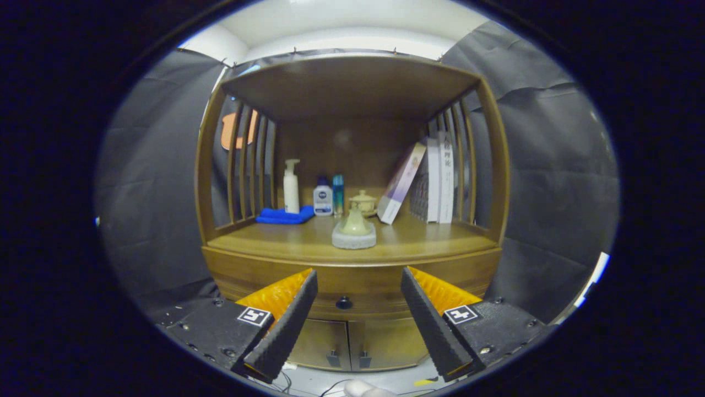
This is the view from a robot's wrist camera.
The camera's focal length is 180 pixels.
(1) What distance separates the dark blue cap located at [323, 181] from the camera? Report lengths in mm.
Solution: Looks like 545 millimetres.
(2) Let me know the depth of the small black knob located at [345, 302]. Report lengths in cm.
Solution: About 23.9 centimetres.
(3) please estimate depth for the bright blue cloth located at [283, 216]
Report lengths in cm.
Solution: About 44.8 centimetres.
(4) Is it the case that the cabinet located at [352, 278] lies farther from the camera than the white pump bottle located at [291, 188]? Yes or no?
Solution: No
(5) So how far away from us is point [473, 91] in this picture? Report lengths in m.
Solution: The depth is 0.263 metres.
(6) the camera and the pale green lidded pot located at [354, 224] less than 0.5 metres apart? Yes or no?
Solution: Yes
